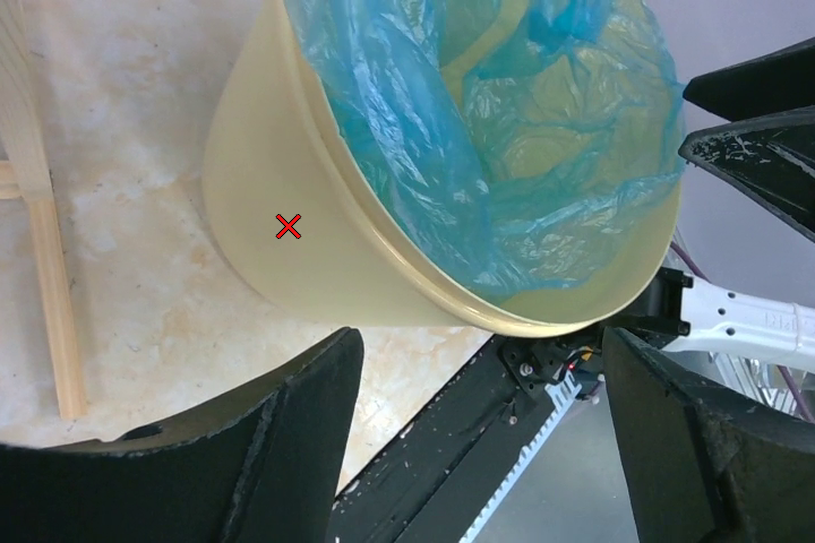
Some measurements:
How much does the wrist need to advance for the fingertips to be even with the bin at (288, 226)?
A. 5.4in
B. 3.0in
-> B
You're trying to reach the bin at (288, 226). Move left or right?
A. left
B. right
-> A
